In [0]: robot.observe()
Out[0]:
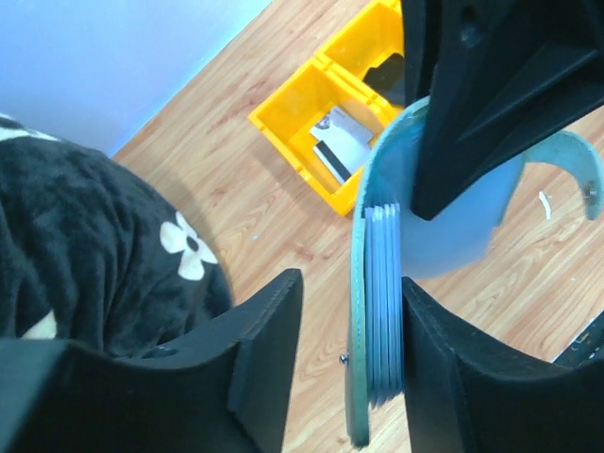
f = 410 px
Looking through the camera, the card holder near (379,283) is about 12 cm away.
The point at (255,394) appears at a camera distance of 10 cm.
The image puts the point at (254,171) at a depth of 61 cm.
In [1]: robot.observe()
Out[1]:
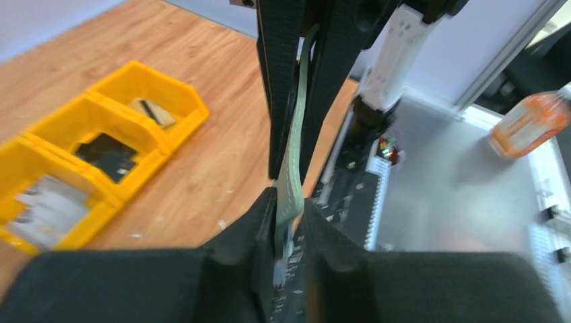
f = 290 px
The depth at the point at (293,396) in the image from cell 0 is 46 cm.
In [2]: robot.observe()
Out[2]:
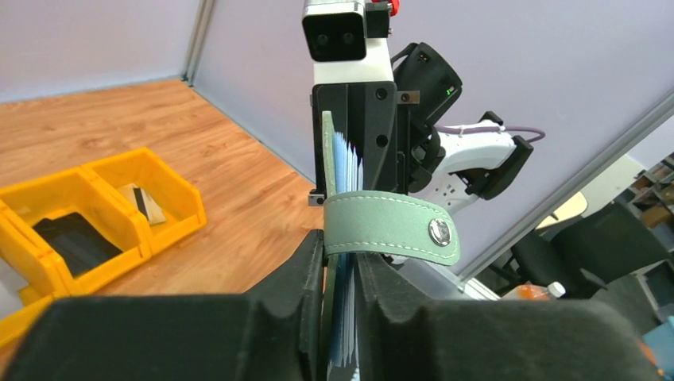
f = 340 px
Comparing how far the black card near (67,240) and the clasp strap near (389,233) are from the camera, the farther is the black card.
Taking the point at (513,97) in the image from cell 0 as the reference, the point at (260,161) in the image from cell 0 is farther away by 49 cm.
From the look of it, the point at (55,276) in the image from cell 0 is 37 cm from the camera.
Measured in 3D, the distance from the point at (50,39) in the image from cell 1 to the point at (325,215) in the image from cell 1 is 75 cm.
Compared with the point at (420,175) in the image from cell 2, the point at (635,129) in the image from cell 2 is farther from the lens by 31 cm.
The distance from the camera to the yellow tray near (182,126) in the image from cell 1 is 55 cm.
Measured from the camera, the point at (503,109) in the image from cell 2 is 76 cm away.
